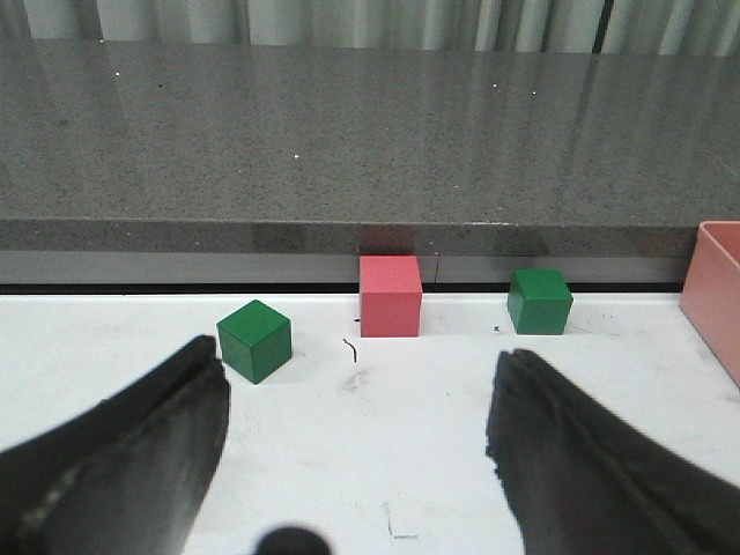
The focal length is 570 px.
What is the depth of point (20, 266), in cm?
60.1
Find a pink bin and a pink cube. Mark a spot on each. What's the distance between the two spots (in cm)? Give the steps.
Pink bin: pixel (710, 297), depth ~ 56.5 cm
Pink cube: pixel (389, 278), depth ~ 55.7 cm
Difference across the image ~ 31.8 cm
Depth difference = 56.5 - 55.7 = 0.8 cm
Total distance = sqrt(difference across the image**2 + depth difference**2) = sqrt(31.8**2 + 0.8**2) = 31.8 cm
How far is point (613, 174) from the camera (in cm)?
68.0
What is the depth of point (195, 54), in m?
1.012
